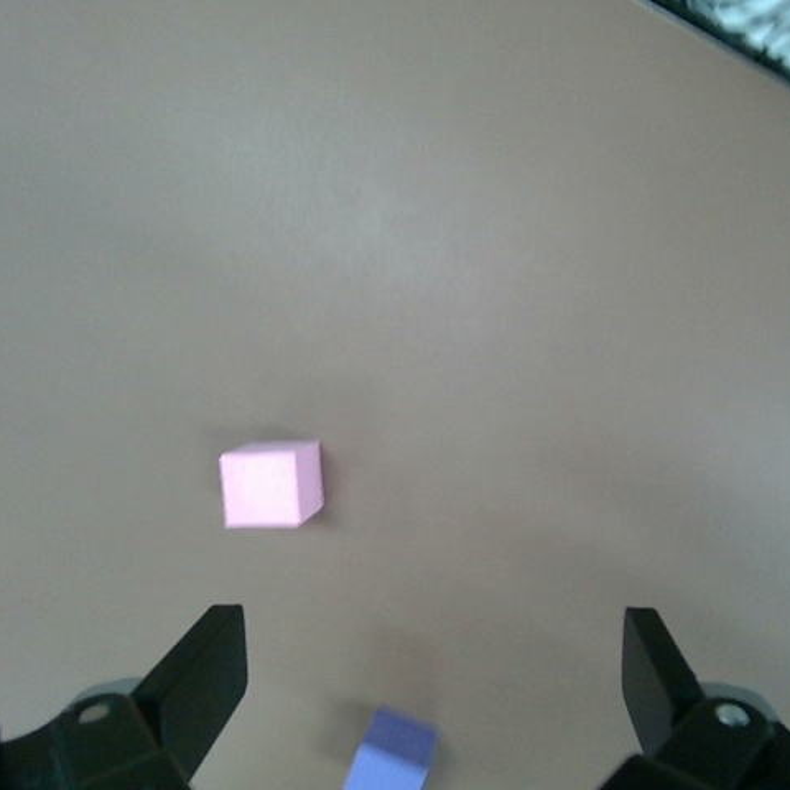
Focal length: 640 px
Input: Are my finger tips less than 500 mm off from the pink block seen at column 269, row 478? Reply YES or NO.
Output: YES.
